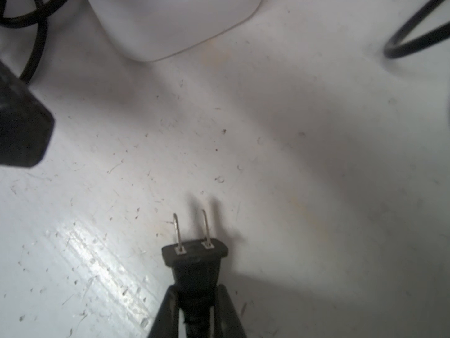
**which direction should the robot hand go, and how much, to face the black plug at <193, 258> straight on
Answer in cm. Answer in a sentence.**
Shift 0.2 centimeters left and 2.1 centimeters up.

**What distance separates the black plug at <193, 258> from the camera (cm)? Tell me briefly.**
8.6 centimeters, roughly.

